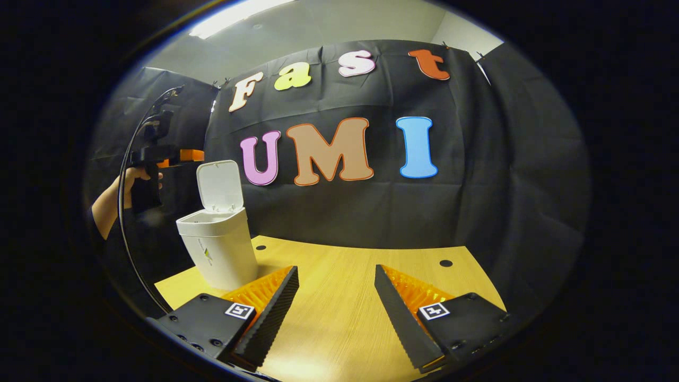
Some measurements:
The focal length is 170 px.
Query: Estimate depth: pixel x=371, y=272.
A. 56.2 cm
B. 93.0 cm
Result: A
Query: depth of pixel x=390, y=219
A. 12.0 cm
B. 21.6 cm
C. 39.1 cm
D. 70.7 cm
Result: D
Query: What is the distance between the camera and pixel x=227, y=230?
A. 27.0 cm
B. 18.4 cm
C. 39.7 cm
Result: C
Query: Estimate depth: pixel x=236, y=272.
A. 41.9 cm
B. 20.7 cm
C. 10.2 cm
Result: A
